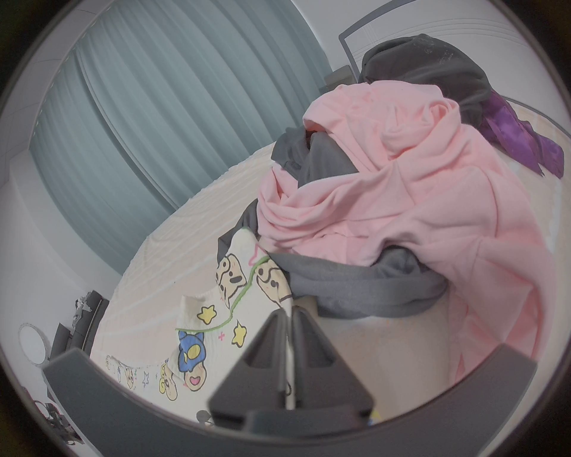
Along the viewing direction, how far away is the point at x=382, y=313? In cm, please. 6.8cm from the camera.
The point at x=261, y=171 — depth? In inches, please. Roughly 17.2in.
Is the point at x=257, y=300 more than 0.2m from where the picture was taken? No.
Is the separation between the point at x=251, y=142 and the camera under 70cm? No.
